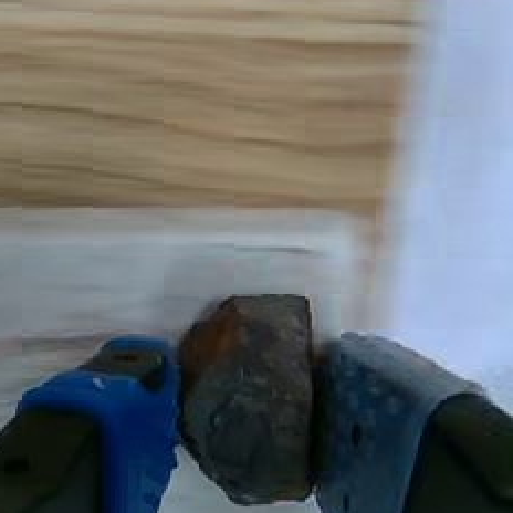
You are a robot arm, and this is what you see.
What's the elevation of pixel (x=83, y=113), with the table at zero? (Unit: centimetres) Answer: It's 0.0 centimetres up.
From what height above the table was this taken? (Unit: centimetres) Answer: The camera is at 11.4 centimetres.
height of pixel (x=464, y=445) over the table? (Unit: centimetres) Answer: Its height is 2.7 centimetres.
